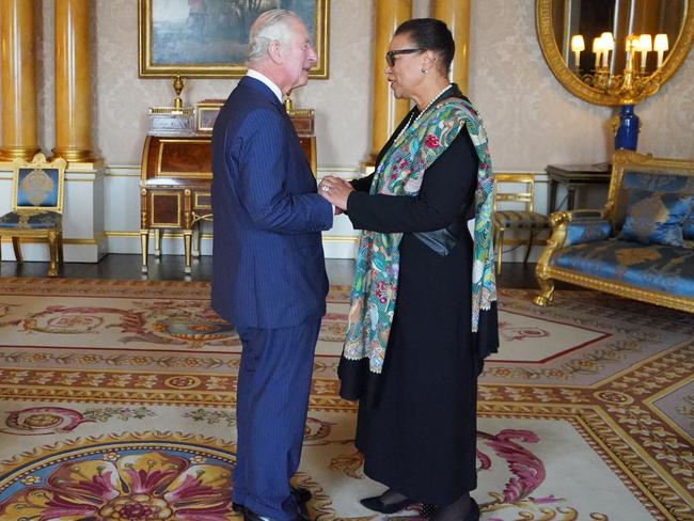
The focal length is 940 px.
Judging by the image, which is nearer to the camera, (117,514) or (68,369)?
(117,514)

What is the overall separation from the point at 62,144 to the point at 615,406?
5.54m

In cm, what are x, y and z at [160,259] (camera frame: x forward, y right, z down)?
(830, -165, 0)

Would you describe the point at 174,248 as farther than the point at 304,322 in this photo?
Yes

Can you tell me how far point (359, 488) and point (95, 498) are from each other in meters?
0.94

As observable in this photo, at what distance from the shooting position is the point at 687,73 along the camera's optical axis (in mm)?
8375

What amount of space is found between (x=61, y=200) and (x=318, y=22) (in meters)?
2.72

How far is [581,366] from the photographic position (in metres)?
5.16

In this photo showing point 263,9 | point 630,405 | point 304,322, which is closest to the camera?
point 304,322

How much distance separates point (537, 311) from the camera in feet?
21.4

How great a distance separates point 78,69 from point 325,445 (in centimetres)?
540

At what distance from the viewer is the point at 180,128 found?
318 inches

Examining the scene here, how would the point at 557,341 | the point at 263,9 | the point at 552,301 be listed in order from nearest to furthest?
the point at 557,341 < the point at 552,301 < the point at 263,9

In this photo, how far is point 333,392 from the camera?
14.9 ft

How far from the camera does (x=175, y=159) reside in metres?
7.86

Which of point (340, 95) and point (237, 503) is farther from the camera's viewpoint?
point (340, 95)

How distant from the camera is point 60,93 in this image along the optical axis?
8.16 meters

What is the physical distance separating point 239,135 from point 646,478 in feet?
6.89

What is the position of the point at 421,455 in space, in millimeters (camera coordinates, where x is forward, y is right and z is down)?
(2971, 236, 619)

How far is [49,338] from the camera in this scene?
17.9 ft

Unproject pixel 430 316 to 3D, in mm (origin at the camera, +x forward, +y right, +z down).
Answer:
(2910, 261, 174)

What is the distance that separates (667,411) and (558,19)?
4.85 m

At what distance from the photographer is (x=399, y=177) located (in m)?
2.85
